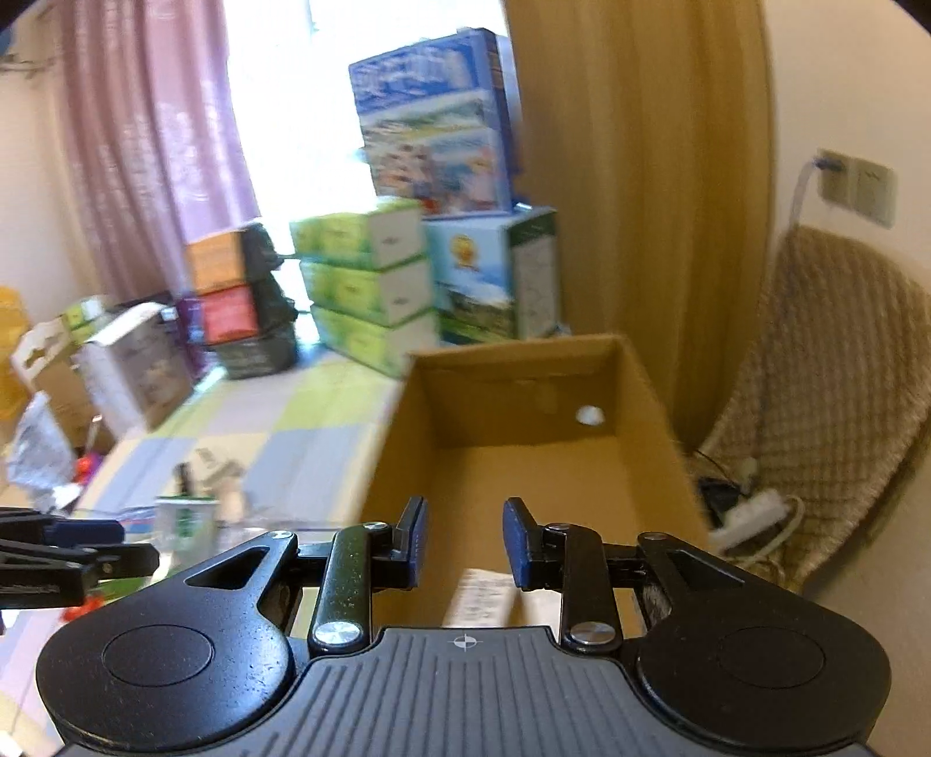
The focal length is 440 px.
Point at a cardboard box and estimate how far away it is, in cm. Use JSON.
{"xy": [496, 269], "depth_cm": 56.7}
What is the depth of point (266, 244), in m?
0.627
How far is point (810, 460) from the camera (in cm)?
54.3
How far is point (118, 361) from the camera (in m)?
0.549
